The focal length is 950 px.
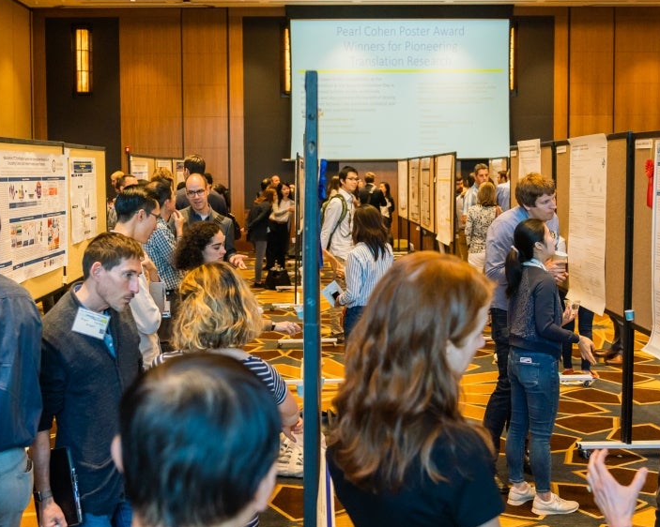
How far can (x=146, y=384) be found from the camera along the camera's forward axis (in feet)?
3.21

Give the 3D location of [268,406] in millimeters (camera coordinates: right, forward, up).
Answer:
(-65, 1002, -152)

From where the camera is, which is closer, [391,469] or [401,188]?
[391,469]

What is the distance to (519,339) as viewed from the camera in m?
4.35

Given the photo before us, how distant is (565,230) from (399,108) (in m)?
10.8

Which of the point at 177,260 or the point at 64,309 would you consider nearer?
the point at 64,309

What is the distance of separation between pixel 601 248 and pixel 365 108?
1192 centimetres

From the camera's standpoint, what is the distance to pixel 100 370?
272cm

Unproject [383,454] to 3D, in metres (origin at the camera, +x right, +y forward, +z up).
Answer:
(0.09, 1.59, -0.32)

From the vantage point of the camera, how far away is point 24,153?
469cm

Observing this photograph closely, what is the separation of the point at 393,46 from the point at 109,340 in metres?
15.1

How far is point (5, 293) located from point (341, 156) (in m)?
14.9

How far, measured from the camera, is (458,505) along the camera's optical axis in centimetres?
154

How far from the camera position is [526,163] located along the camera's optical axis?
7.54 metres

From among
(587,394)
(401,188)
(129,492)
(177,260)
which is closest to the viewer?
(129,492)

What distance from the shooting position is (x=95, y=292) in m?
2.81

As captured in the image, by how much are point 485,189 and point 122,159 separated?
34.4ft

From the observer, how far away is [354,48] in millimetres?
17084

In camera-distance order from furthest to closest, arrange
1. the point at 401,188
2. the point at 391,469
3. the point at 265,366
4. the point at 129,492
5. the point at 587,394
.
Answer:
the point at 401,188, the point at 587,394, the point at 265,366, the point at 391,469, the point at 129,492

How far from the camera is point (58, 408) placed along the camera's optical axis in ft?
8.90

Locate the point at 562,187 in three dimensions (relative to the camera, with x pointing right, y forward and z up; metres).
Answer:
(1.63, 6.68, 0.54)

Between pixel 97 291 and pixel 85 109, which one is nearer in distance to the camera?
pixel 97 291

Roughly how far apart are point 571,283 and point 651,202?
64.3 inches
